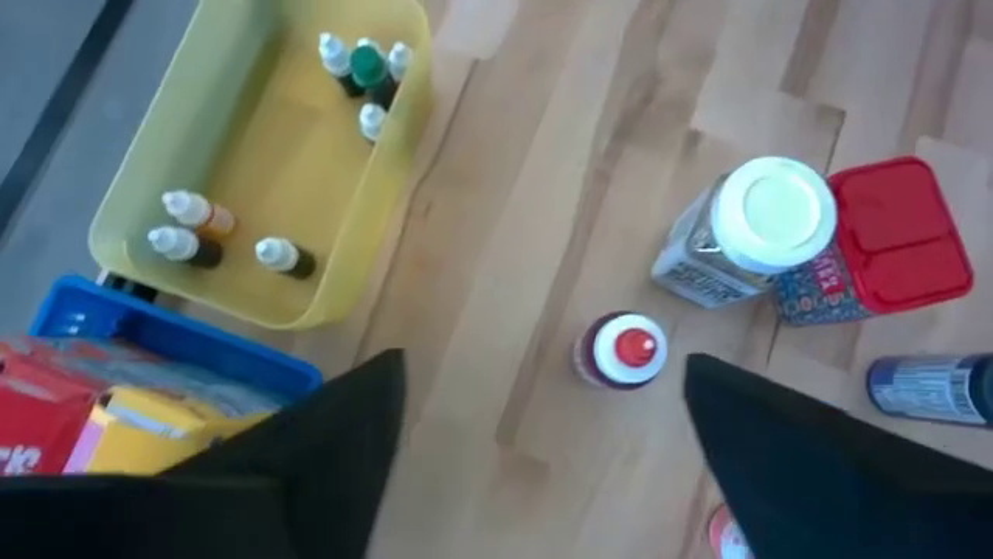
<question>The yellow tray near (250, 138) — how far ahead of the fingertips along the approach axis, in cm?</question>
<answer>24.2 centimeters</answer>
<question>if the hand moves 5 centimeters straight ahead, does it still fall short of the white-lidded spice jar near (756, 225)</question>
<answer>yes</answer>
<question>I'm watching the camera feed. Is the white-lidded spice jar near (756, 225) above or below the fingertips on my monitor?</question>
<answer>above</answer>
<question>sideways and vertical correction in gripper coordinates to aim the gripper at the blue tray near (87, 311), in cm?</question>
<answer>left: 23.0 centimeters / down: 4.8 centimeters</answer>
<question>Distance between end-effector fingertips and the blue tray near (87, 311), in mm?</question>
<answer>277 millimeters</answer>
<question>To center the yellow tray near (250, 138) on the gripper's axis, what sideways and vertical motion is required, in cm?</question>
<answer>left: 17.5 centimeters / up: 3.3 centimeters</answer>
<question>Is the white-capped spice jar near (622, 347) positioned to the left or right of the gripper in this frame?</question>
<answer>right</answer>
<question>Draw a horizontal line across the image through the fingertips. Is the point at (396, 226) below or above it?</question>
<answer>above</answer>
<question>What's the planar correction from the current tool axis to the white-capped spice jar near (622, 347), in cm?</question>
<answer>right: 3.7 centimeters / down: 3.3 centimeters</answer>
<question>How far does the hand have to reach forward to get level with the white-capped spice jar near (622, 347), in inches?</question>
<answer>3.0 inches</answer>
